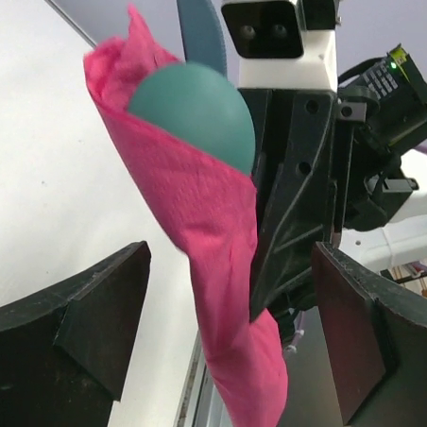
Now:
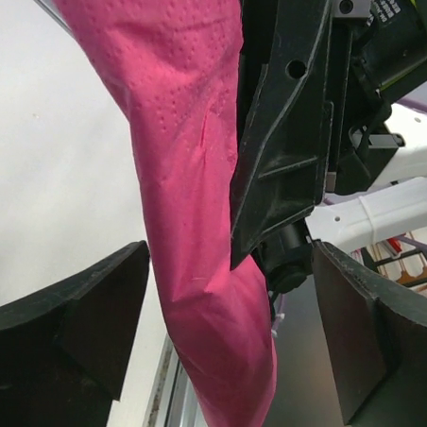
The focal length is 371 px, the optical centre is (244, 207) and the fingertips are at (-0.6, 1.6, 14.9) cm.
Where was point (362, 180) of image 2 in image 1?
[379, 220]
